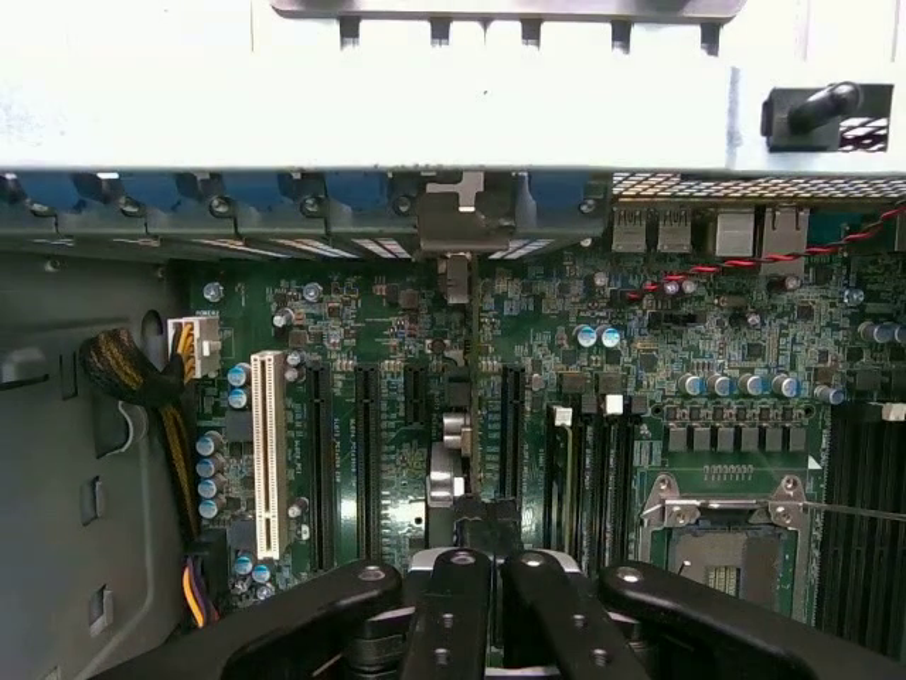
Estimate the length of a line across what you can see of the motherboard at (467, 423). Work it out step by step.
Real size ≈ 27.6 cm
Opposite edges: (198, 417), (833, 433)
Size in pixels = √((833 - 198)² + (433 - 417)²) = 635 px
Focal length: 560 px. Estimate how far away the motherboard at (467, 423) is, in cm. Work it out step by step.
Depth = focal length · real size / size in pixels = 560 · 27.6 / 635 = 24.3 cm
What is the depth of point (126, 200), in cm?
12.1
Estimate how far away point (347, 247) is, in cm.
16.8
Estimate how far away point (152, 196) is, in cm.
11.4
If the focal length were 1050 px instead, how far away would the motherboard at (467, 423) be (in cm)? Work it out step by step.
Depth = focal length · real size / size in pixels = 1050 · 27.6 / 635 = 45.6 cm
